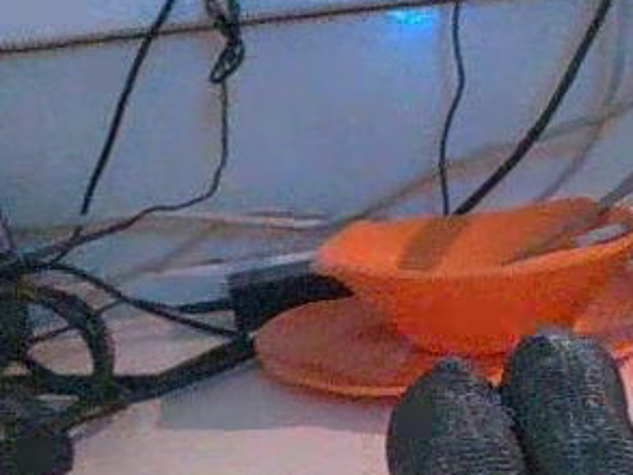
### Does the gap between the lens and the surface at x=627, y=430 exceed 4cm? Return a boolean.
true

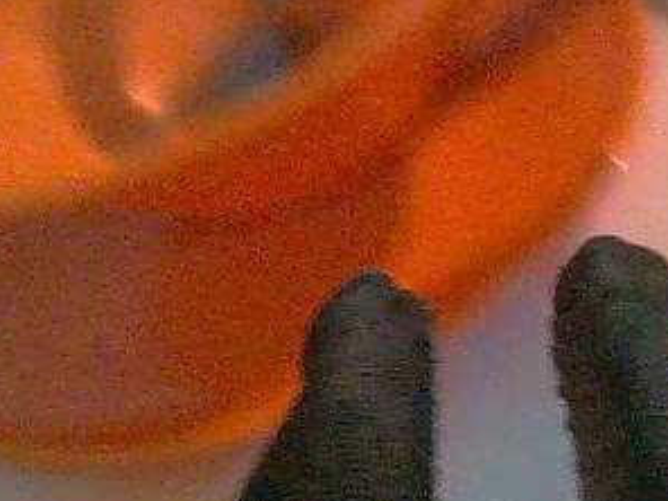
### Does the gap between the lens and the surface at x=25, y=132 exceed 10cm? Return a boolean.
true

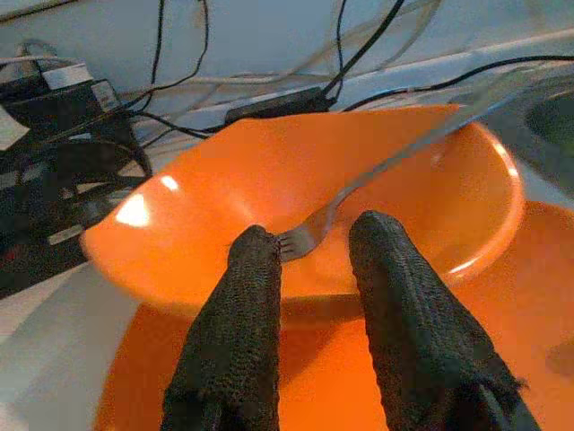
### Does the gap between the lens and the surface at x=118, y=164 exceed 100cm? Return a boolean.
false

